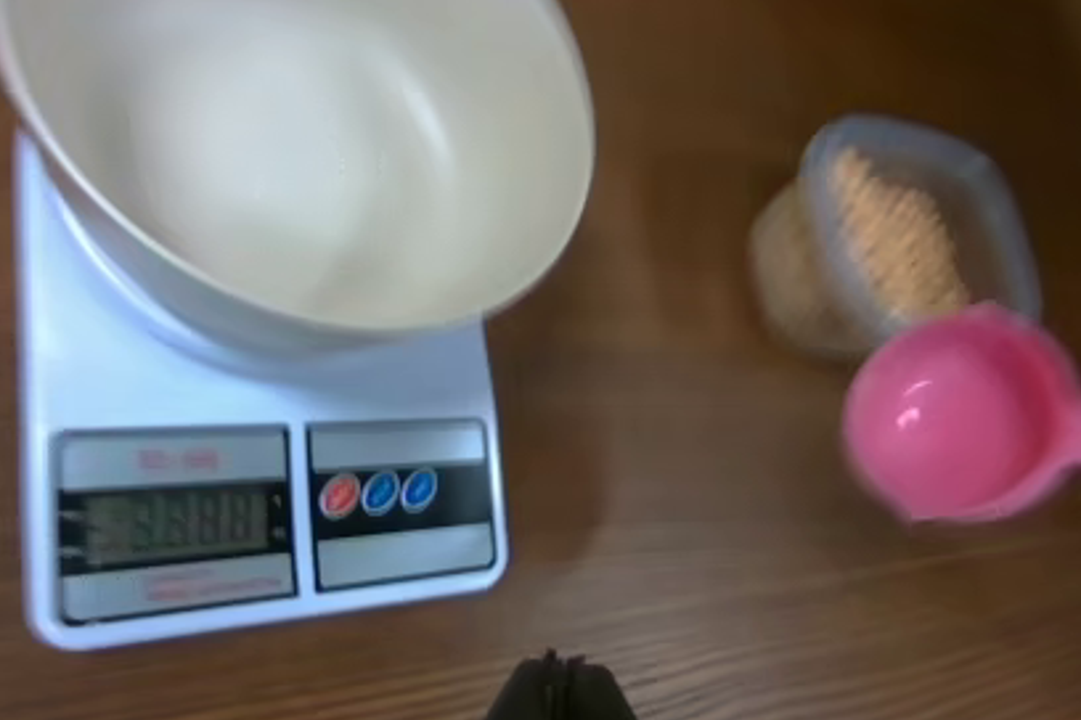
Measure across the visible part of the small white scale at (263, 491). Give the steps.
Real size ≈ 15.0 cm
Opposite edges: (23, 395), (489, 378)
Size in the image = sqrt((489 - 23)^2 + (395 - 378)^2) = 466 px
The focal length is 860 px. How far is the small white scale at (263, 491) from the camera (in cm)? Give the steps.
Depth = focal length * real size / size in the image = 860 * 15.0 / 466 = 27.7 cm
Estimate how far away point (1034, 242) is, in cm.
65.6
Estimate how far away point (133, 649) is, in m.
0.259
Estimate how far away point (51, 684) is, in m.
0.245
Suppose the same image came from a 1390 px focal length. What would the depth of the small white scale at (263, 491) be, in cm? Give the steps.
Depth = focal length * real size / size in the image = 1390 * 15.0 / 466 = 44.7 cm
